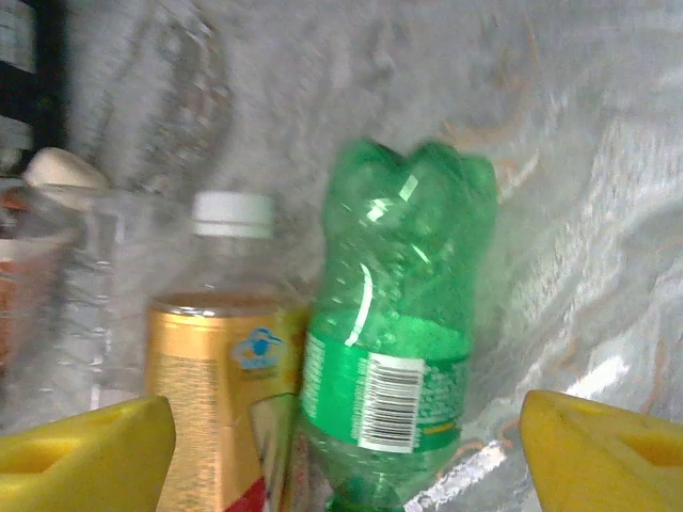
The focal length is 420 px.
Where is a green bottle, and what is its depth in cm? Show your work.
Position in the image: (400, 320)
Endpoints: (312, 317), (472, 337)
Size in the image = sqrt((472 - 312)**2 + (337 - 317)**2) = 161 px
Physical size ~ 5.5 cm
Distance = focal length * physical size / size in the image = 420 * 5.5 / 161 = 14.3 cm
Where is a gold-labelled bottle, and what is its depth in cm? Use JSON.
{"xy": [213, 363], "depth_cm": 14.2}
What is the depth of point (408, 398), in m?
0.130
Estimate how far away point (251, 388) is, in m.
0.146
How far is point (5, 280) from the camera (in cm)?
20.2
